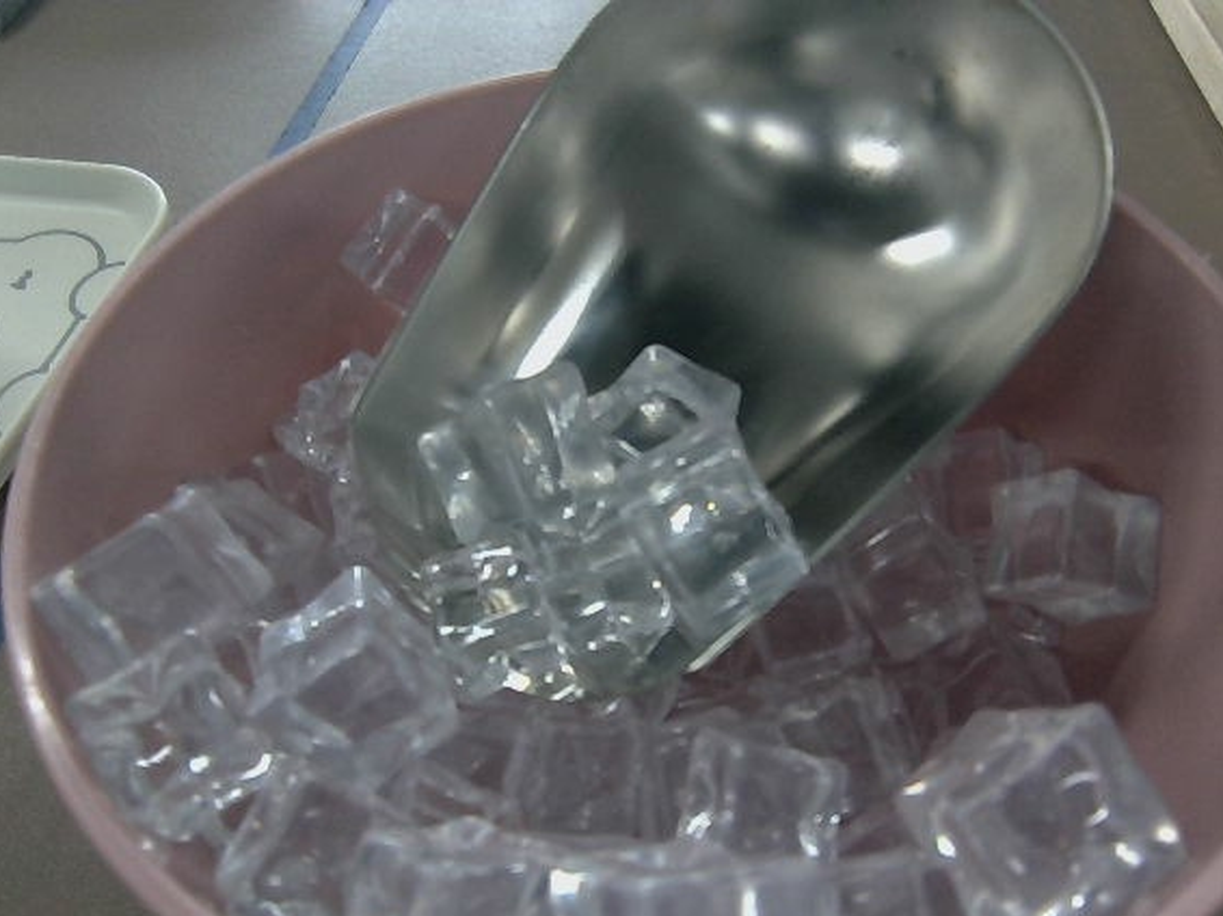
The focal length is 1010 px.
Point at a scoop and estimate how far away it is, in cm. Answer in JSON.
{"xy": [837, 199], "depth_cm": 18.6}
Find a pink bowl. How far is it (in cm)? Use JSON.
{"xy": [1159, 389], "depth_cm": 18.9}
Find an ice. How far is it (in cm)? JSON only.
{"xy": [1005, 783], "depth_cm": 13.0}
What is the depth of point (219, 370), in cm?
19.9
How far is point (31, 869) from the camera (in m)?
0.210
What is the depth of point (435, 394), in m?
0.193
